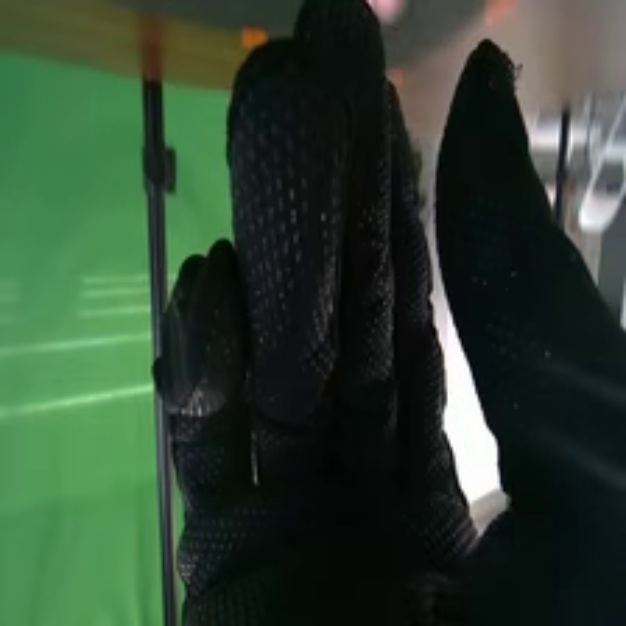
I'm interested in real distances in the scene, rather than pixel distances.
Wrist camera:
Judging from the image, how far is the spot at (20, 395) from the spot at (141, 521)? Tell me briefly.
46 cm or so.
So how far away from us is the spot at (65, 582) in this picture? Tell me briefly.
Depth: 114 cm.
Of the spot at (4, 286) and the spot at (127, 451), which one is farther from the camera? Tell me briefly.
the spot at (127, 451)
